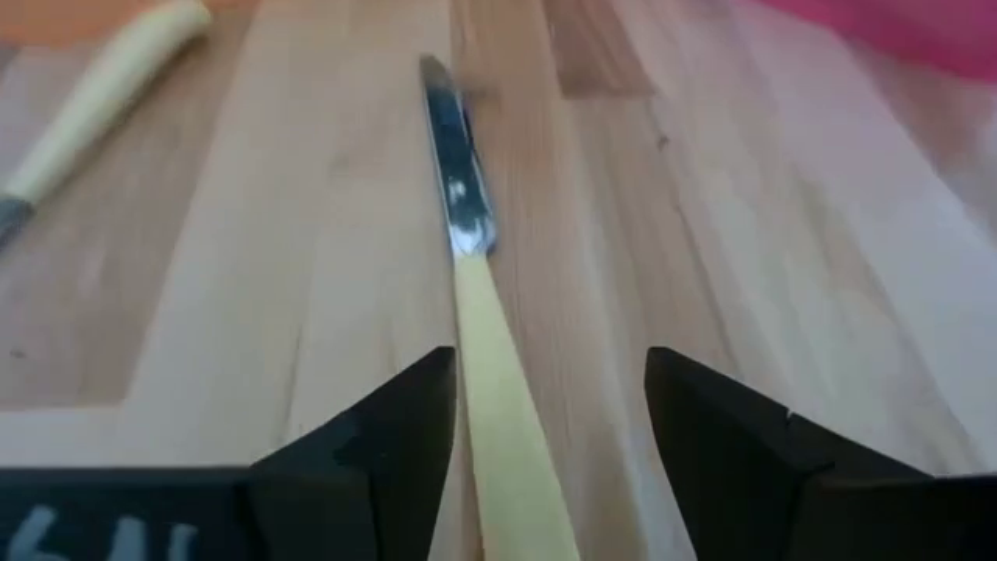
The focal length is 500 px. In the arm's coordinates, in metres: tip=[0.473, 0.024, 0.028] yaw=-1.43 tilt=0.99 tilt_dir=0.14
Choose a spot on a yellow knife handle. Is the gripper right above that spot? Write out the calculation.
Yellow knife handle: at (527, 535)
Going straight down, the gripper lands at: (545, 413)
Gap right in the picture ≈ -0.006 m
Gap up in the picture ≈ -0.029 m
Picture right, in the arm's axes = (cos(yaw), sin(yaw)) = (cos(-1.43), sin(-1.43)) = (0.140, -0.990)
Picture up, in the arm's axes = (-sin(yaw), cos(yaw)) = (0.990, 0.140)
Move = gap right × picture right + gap up × picture up = -0.006 × (0.140, -0.990) + (-0.029) × (0.990, 0.140) = (-0.030, 0.002) m
Target = tip + move = (0.473, 0.024) + (-0.030, 0.002) = (0.443, 0.026) m
Length of the move = √((-0.030)² + 0.002²) = 0.030 m
Lined up (within 0.02 m)? 0.030 ≥ 0.02, so no
